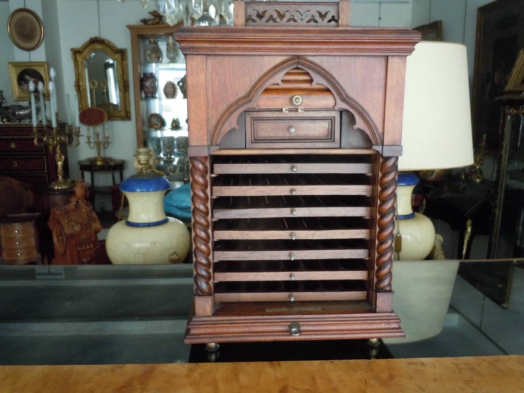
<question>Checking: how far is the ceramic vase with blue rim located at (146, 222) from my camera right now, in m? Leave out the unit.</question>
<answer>1.854</answer>
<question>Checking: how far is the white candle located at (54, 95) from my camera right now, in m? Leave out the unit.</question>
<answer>3.042</answer>
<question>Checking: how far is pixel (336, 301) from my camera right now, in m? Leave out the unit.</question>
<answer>1.561</answer>
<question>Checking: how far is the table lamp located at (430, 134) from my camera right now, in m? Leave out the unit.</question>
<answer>1.649</answer>
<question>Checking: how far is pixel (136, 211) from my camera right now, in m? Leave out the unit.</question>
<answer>1.848</answer>
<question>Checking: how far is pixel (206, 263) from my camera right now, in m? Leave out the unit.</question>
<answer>1.511</answer>
